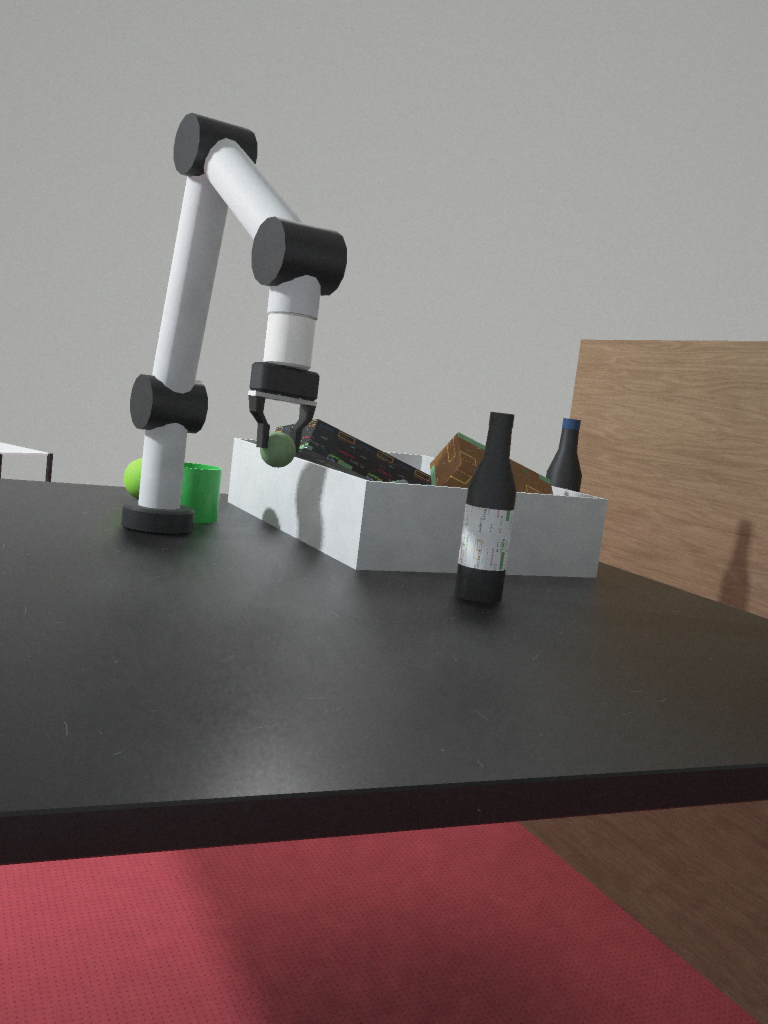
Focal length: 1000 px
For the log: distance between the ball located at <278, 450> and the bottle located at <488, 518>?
0.27 m

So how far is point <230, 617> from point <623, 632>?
0.46 m

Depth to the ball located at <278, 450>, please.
1.18 m

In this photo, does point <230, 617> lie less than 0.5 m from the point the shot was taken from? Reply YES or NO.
NO

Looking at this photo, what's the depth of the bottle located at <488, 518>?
1.21 m

